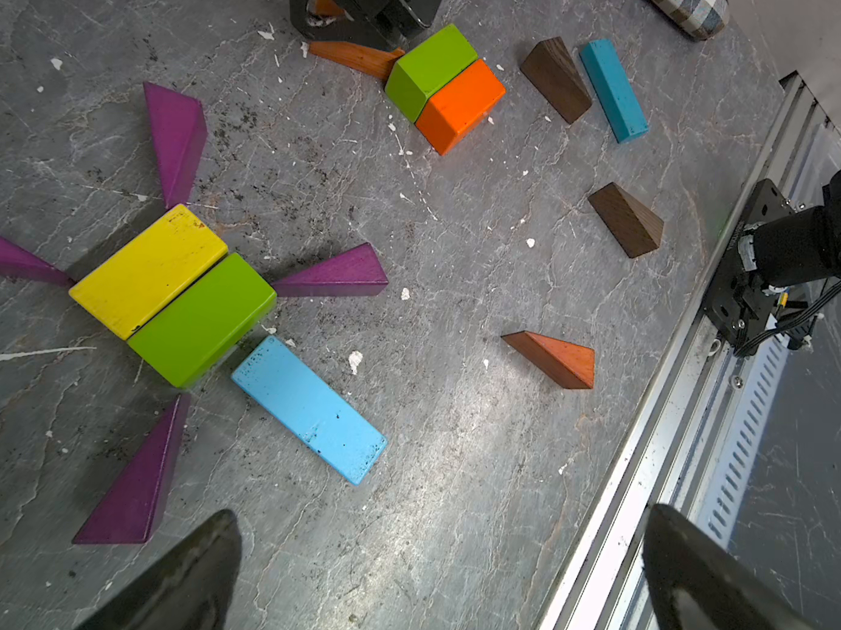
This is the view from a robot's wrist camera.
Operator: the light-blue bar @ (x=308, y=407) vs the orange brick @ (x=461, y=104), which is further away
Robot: The farther one is the orange brick.
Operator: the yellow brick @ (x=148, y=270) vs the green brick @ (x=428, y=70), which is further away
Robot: The farther one is the green brick.
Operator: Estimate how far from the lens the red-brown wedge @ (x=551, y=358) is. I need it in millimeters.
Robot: It's 274 millimeters away.
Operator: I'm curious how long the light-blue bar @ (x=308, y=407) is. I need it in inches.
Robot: I'd say 3.4 inches.
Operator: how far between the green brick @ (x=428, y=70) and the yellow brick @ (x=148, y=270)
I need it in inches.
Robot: roughly 7.9 inches
